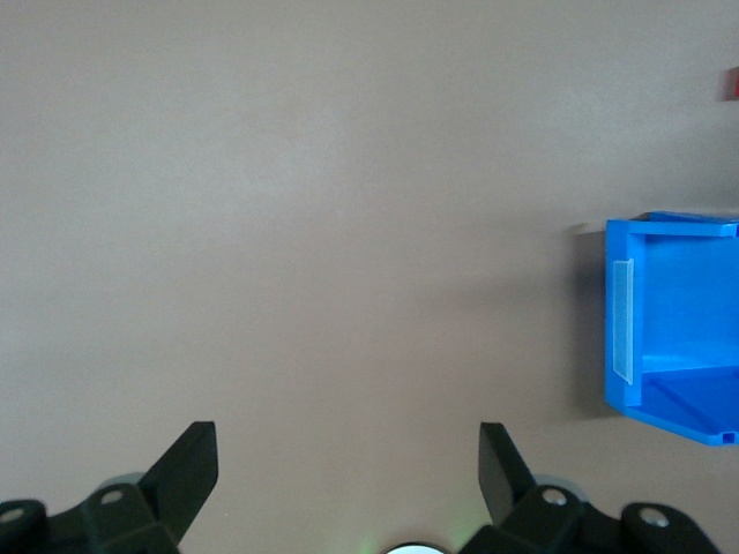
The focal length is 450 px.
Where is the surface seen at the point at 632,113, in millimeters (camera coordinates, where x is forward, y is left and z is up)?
(541, -316, 206)

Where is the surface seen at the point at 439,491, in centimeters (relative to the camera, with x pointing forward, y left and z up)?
(64.4, -9.6, -30.3)

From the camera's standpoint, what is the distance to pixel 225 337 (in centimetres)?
61.7

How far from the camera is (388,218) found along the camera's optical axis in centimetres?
57.6

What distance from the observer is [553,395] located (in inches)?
23.90

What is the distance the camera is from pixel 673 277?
0.568m

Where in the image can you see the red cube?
(733,83)

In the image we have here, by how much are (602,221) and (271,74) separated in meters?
0.453

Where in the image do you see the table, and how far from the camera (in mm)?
(348,444), 638 mm

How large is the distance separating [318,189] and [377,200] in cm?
7.7

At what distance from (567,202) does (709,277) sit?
207mm

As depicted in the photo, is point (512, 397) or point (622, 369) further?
point (512, 397)

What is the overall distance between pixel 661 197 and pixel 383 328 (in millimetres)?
388

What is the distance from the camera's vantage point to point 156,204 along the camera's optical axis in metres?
0.587

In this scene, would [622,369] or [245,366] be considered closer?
[622,369]

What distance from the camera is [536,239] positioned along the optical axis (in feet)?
1.872

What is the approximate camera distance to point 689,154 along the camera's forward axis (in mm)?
549

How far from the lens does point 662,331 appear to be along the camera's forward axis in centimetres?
58.2
